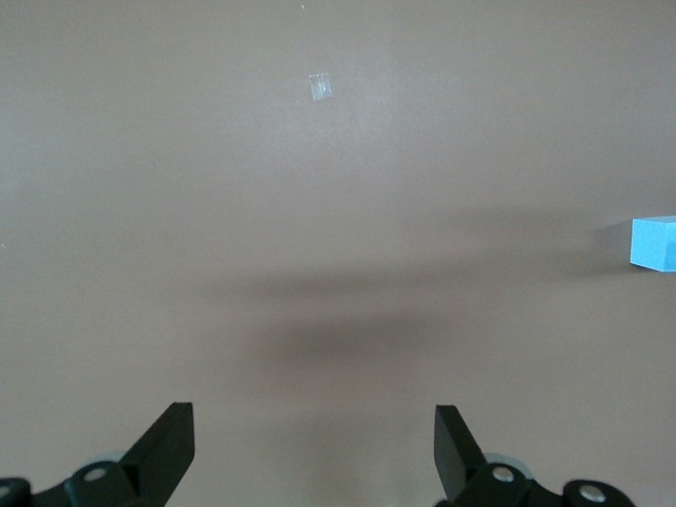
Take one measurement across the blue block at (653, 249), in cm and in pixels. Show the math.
Real span ~ 6.3 cm
Edges: (653, 218), (653, 268)
Apparent span = 268 - 218 = 50 px
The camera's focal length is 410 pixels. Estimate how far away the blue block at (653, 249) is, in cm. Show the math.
Distance from the camera = focal length * real span / apparent span = 410 * 6.3 / 50 = 51.7 cm
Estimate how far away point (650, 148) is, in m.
0.513
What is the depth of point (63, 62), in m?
0.505
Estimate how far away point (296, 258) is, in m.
0.549
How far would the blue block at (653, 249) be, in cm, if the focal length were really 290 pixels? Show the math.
Distance from the camera = focal length * real span / apparent span = 290 * 6.3 / 50 = 36.5 cm
